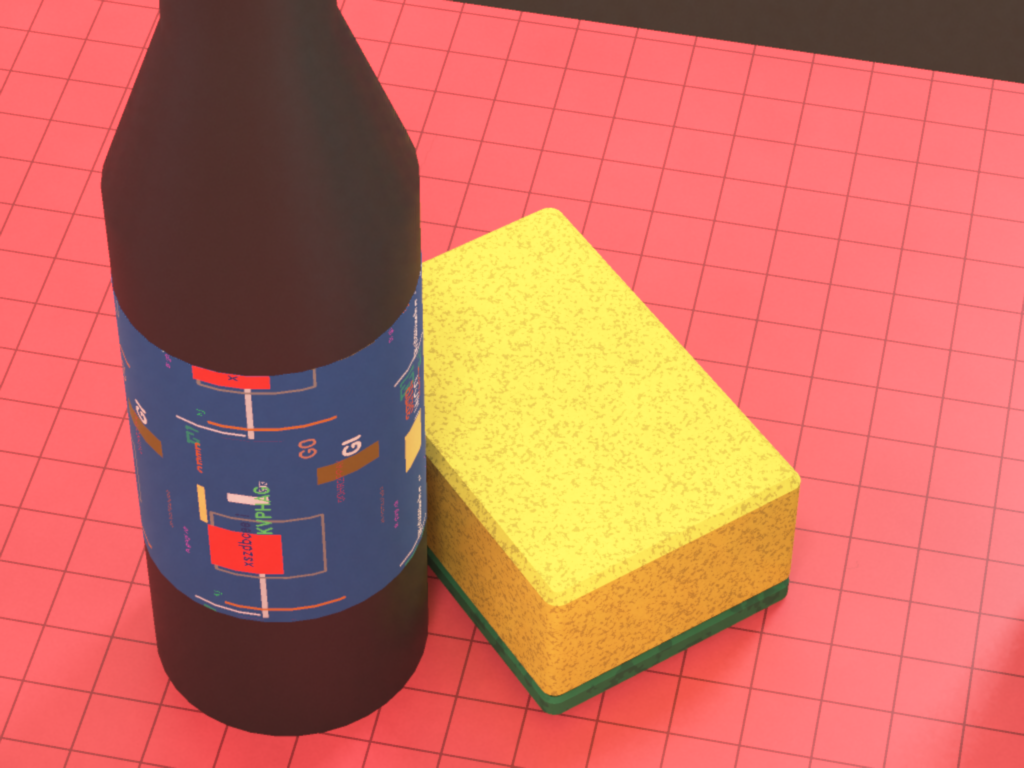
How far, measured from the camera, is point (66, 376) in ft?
2.497

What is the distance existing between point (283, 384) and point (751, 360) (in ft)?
0.610

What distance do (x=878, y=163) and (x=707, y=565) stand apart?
0.162 m

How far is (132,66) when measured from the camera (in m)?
0.833

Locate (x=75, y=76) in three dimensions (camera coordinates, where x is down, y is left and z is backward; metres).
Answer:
(-0.079, 0.112, -0.830)

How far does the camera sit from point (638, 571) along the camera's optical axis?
0.675 meters

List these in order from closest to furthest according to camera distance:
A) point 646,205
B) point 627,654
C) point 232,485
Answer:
1. point 232,485
2. point 627,654
3. point 646,205

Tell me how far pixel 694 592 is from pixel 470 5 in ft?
0.715

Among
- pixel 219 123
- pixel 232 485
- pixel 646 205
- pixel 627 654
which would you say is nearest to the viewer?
pixel 219 123

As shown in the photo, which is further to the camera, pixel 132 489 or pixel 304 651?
pixel 132 489

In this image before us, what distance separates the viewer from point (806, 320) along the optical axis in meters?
0.775

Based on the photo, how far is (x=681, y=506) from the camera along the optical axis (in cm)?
68.3

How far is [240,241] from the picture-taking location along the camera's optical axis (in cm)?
58.5

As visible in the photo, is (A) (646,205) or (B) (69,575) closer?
(B) (69,575)

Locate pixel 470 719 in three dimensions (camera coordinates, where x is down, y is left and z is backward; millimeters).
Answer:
(72, 9, -696)

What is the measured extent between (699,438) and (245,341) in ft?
0.435

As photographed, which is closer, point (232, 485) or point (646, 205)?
point (232, 485)

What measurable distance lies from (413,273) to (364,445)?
38 millimetres

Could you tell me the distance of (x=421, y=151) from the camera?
2.666 feet

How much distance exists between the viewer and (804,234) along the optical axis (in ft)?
2.605

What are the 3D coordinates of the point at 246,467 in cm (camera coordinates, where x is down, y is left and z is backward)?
(1.6, 5.1, -62.7)

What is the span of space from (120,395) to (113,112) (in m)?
0.096

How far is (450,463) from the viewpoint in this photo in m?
0.690
